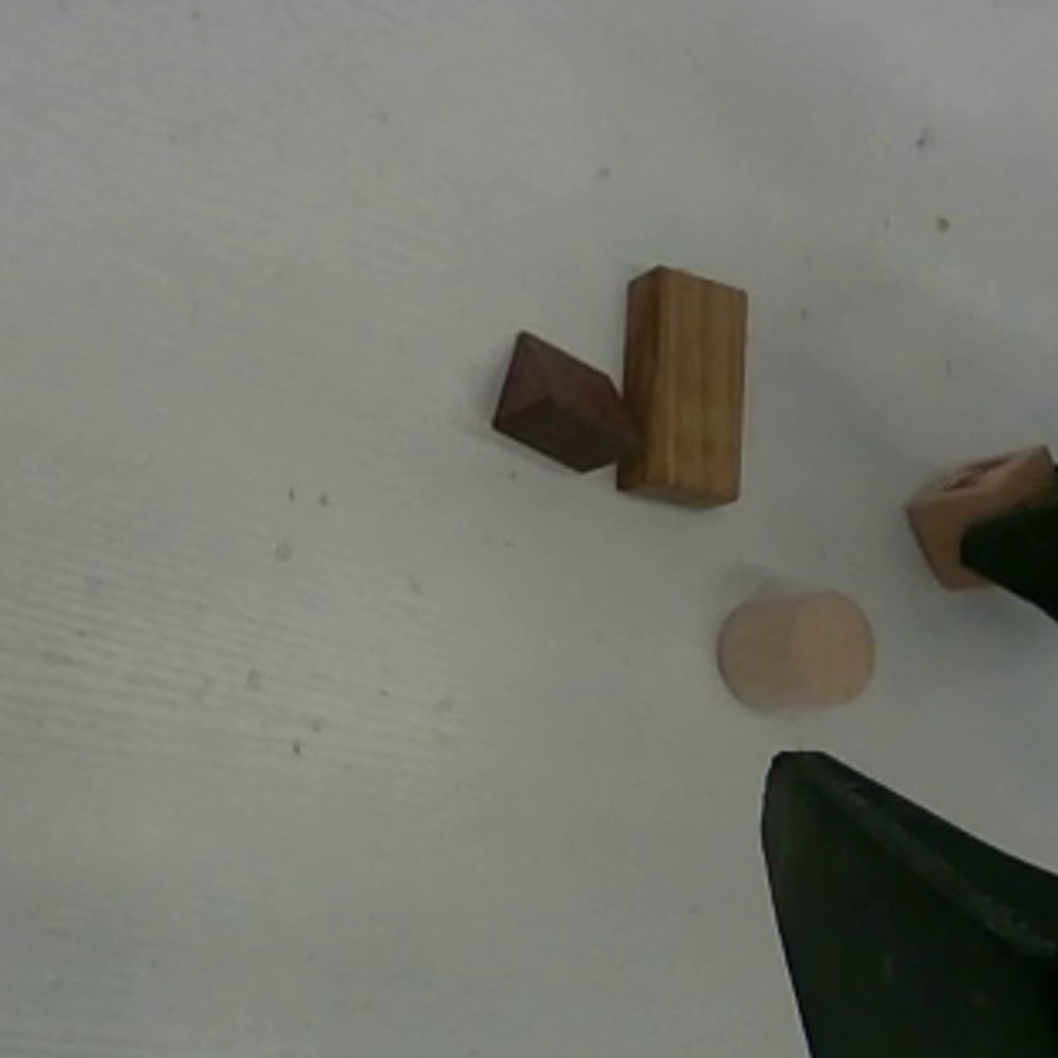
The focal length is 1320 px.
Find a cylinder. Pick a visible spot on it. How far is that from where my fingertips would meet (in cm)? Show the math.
Where the fingertips would meet: at (356, 844), depth ~ 14.8 cm
Cylinder: at (796, 651), depth ~ 33.3 cm
Forward = object depth - fingertip depth = 33.3 - 14.8 = 18.5 cm
Right of the fingertips ~ 10.1 cm
Down from the fingertips ~ -1.8 cm
Straight-line distance = sqrt(forward**2 + right**2 + down**2) = sqrt(18.5**2 + 10.1**2 + (-1.8)**2) = 21.2 cm
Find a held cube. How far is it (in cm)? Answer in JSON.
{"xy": [975, 507], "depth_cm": 37.4}
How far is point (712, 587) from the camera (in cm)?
35.8
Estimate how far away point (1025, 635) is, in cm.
41.0
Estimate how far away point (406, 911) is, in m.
0.308
